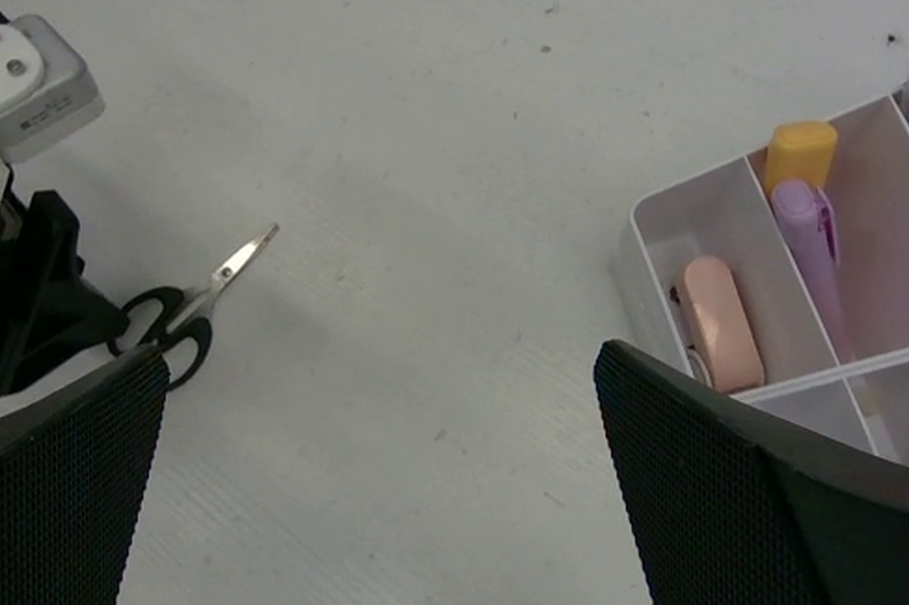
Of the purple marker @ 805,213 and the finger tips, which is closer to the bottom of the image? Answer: the finger tips
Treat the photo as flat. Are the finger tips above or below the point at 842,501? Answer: above
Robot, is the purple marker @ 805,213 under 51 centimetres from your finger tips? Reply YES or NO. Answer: YES
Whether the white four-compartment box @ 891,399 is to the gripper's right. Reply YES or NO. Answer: YES
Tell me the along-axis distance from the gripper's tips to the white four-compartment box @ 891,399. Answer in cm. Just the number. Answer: 8.0
